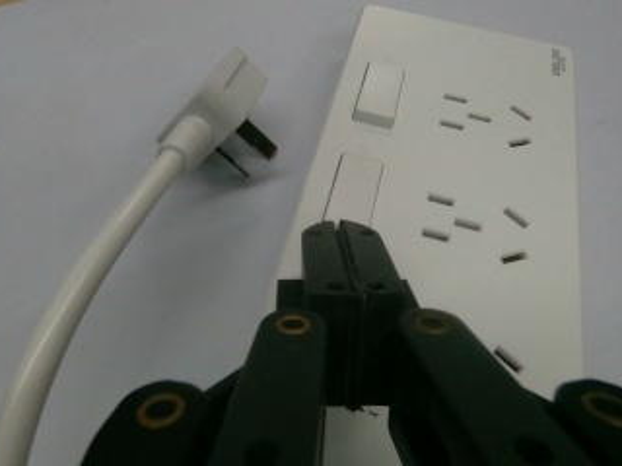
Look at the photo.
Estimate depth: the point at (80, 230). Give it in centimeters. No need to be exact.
Along the camera's viewing axis, the point at (80, 230) is 15 cm out.
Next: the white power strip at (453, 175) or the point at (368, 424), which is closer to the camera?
Out of the white power strip at (453, 175) and the point at (368, 424), closest to the camera is the point at (368, 424).
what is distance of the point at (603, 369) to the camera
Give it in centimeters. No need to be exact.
The distance between the lens and the point at (603, 369) is 14 cm.
